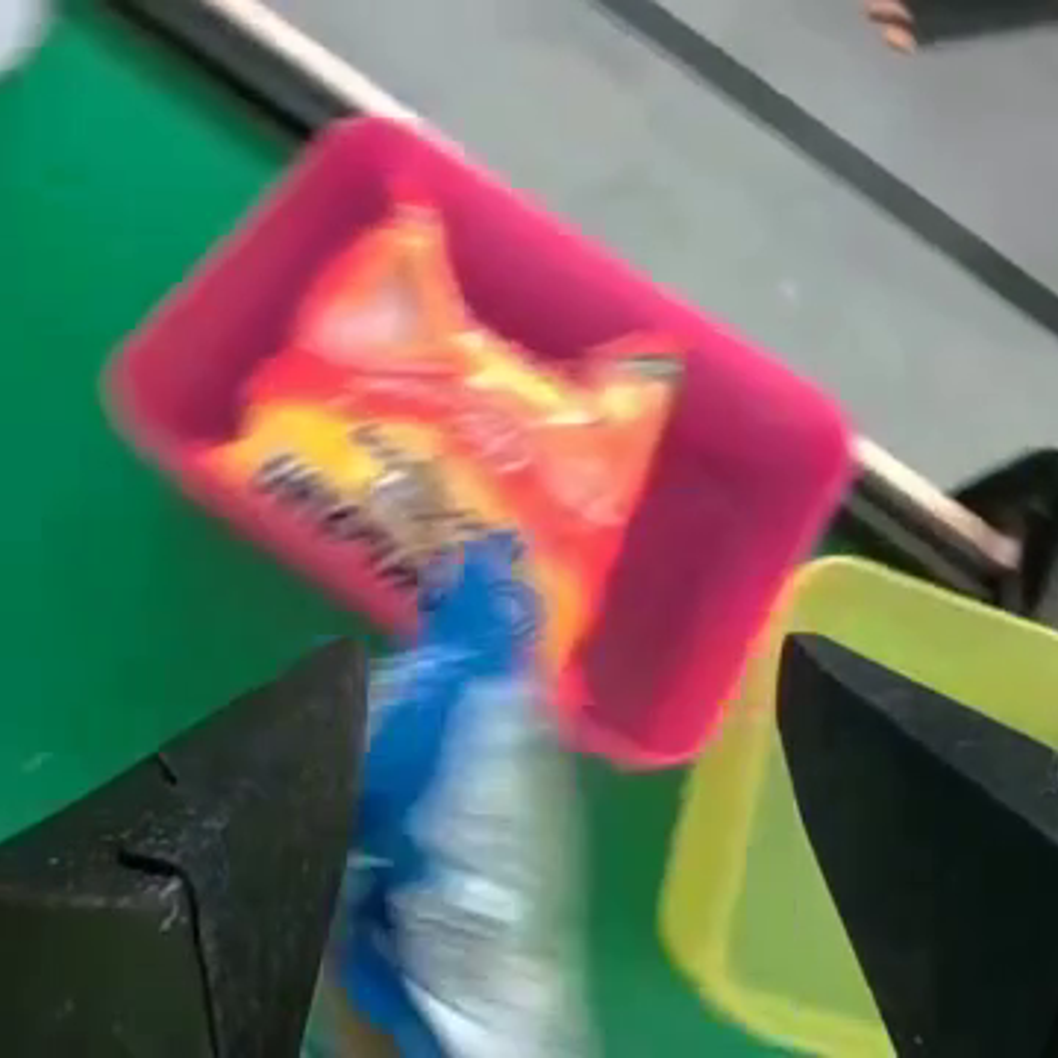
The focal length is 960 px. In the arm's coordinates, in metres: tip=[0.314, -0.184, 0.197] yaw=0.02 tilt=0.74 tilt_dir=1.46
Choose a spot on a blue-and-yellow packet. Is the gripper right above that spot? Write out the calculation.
Blue-and-yellow packet: at (468, 824)
Spot straight below the gripper: (535, 753)
Error right in the image: about -0.010 m
Error up in the image: about -0.011 m
Image right, in the arm's axes = (cos(yaw), sin(yaw)) = (cos(0.02), sin(0.02)) = (1.000, 0.020)
Image up, in the arm's axes = (-sin(yaw), cos(yaw)) = (-0.020, 1.000)
Move = error right * image right + error up * image up = -0.010 * (1.000, 0.020) + (-0.011) * (-0.020, 1.000) = (-0.010, -0.011) m
Target = tip + move = (0.314, -0.184) + (-0.010, -0.011) = (0.304, -0.195) m
Distance to move = sqrt((-0.010)^2 + (-0.011)^2) = 0.015 m
Lined up (within 0.02 m)? 0.015 < 0.02, so yes
